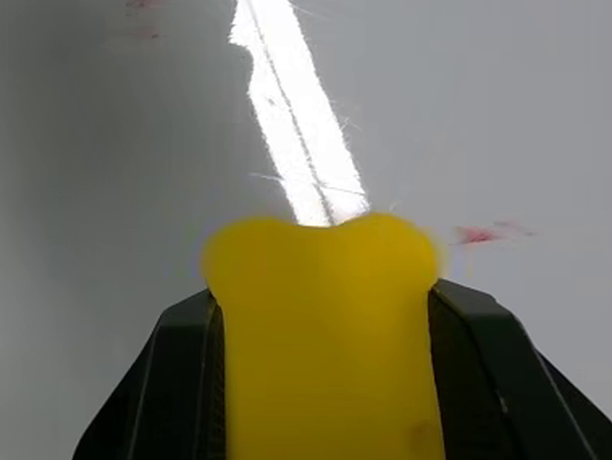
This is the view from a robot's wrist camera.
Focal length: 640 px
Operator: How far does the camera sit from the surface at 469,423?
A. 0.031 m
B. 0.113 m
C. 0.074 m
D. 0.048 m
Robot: C
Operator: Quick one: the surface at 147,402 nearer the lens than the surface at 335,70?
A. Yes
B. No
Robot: A
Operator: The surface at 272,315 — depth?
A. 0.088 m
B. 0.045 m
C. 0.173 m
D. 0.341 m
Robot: A
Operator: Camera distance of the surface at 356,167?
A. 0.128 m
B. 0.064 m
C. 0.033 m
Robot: A
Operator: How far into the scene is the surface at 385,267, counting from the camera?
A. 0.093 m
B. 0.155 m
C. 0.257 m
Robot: A
